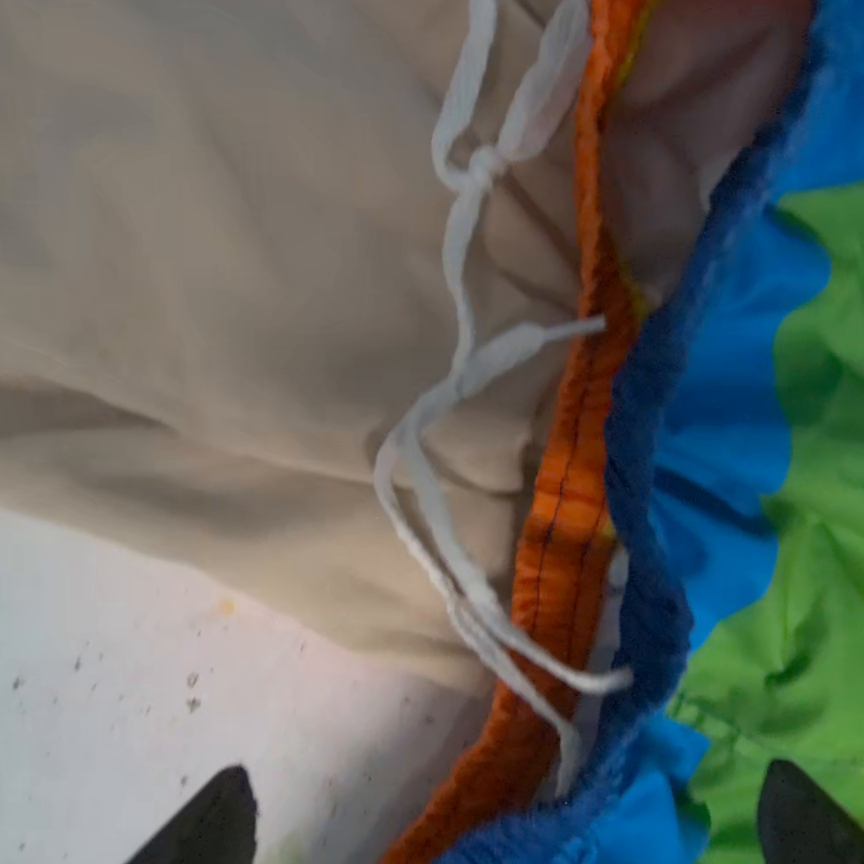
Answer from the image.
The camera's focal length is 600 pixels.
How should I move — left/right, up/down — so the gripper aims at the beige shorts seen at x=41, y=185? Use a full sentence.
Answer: To line the gripper up with the beige shorts seen at x=41, y=185, it should move 11.1cm to the left and 7.4cm up.
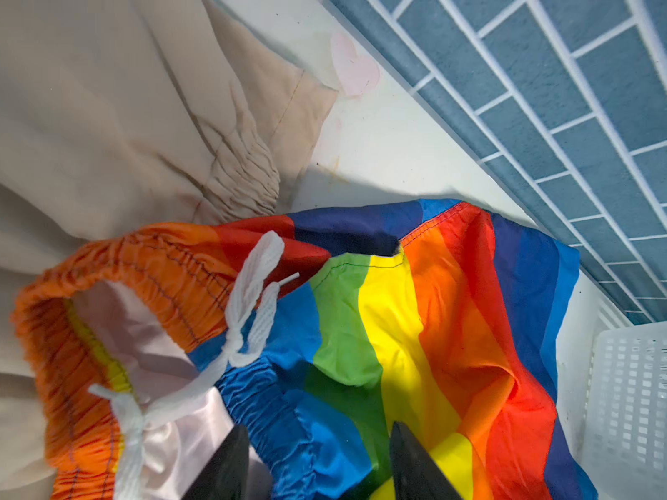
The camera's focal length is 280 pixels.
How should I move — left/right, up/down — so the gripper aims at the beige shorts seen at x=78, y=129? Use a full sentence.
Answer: To line the gripper up with the beige shorts seen at x=78, y=129, it should move 9.7cm to the left and 8.4cm up.
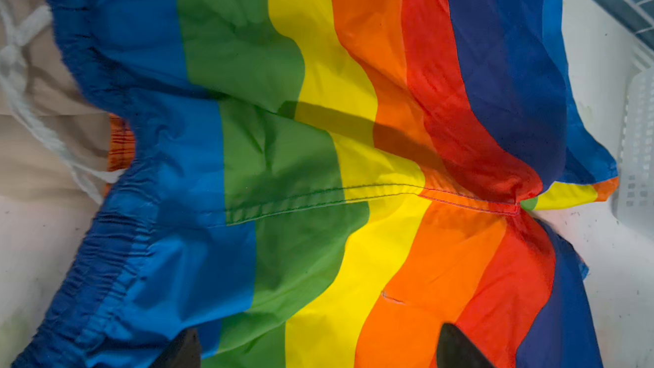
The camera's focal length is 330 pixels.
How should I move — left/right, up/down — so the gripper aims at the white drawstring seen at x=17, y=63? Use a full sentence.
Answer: To line the gripper up with the white drawstring seen at x=17, y=63, it should move 14.3cm to the left and 4.8cm up.
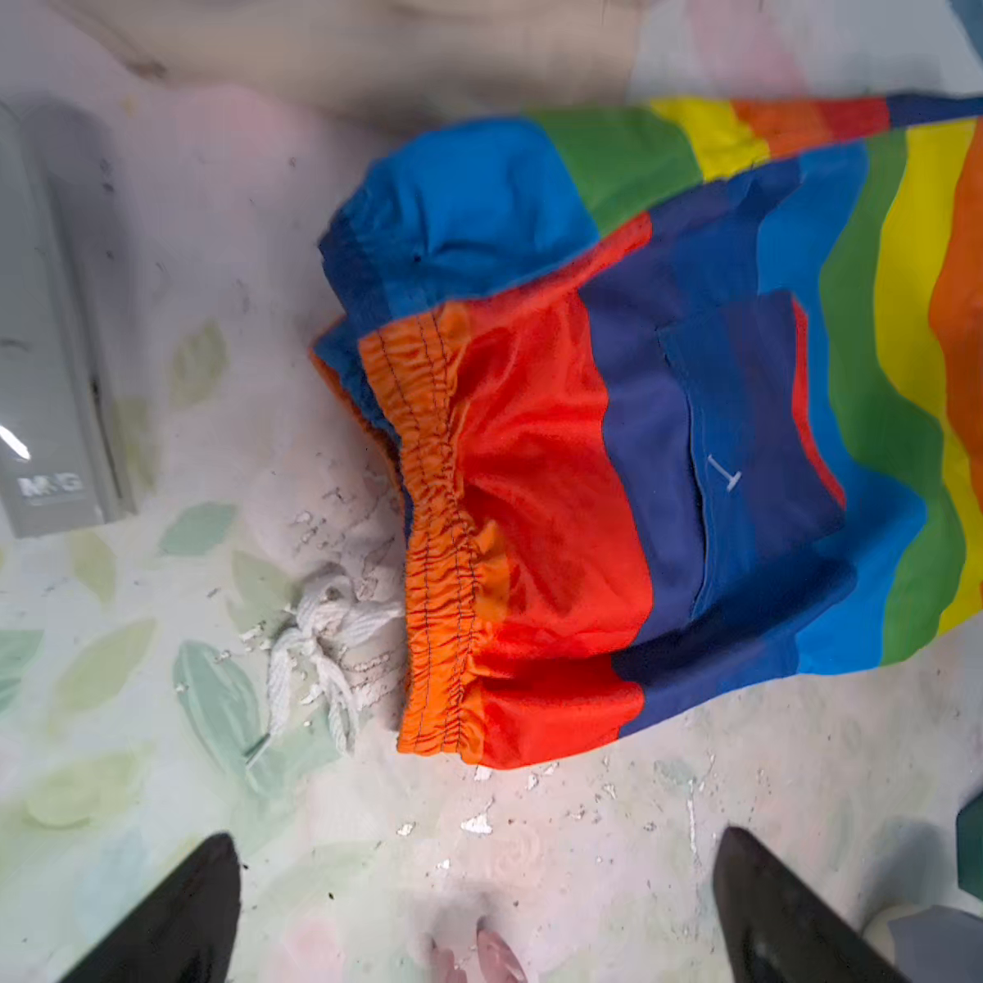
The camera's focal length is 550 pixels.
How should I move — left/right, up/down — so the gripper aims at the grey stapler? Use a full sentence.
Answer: To line the gripper up with the grey stapler, it should move 11.3cm to the left and 7.2cm up.
